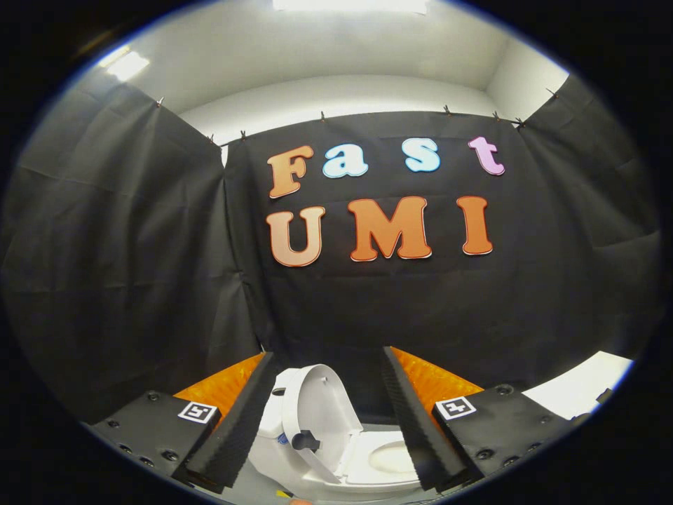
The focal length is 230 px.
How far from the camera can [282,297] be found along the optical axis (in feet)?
3.823

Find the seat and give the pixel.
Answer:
(390, 459)

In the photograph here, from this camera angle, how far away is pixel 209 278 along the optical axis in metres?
1.056

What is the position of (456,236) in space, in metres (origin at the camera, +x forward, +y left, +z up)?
(0.993, -0.574, 0.095)

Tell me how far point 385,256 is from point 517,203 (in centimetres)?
82.6

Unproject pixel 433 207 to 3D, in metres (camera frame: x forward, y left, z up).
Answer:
(1.026, -0.470, 0.254)

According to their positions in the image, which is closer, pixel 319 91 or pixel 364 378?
pixel 364 378

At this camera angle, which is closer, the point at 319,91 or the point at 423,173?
the point at 423,173

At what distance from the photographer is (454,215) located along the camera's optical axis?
3.286 feet

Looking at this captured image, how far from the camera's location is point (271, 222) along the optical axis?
1.198 m

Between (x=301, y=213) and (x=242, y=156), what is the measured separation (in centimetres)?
66.4

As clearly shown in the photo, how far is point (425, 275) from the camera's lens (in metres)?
1.012

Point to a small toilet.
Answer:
(323, 455)

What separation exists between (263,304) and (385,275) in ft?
2.227

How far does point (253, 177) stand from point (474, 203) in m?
1.245

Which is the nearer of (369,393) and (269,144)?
(369,393)

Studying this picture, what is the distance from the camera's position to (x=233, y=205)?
4.050ft

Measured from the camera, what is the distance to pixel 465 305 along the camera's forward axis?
956mm

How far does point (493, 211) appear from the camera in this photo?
3.142 ft
